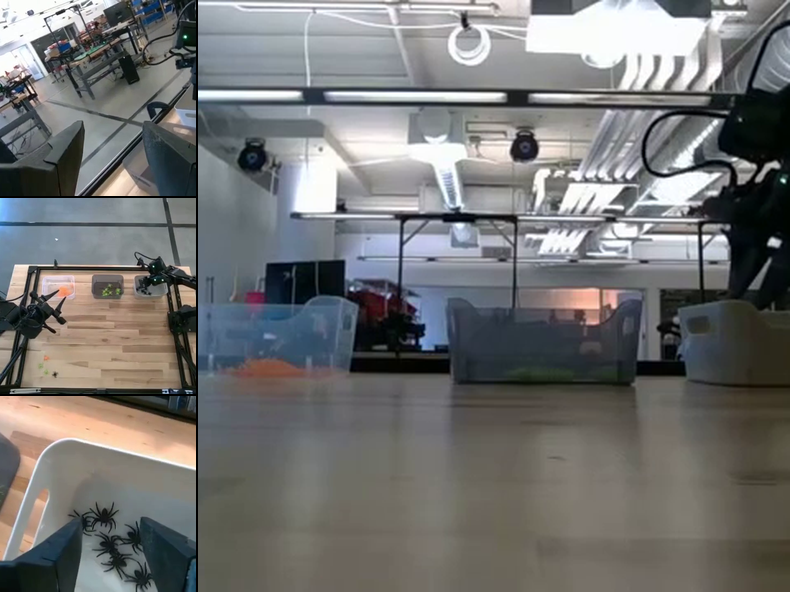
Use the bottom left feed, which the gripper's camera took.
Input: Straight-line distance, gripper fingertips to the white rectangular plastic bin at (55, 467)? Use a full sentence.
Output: The white rectangular plastic bin at (55, 467) lies roughly 6.9cm from the fingertips.
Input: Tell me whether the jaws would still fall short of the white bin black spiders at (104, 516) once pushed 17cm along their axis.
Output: no
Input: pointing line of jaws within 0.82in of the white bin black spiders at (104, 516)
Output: no
